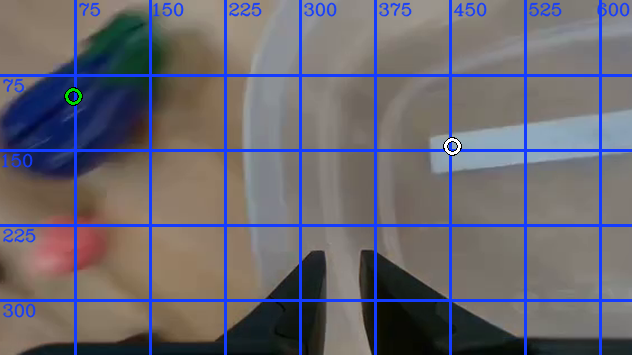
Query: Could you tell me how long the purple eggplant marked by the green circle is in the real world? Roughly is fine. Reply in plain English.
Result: Somewhere around 7 centimeters.
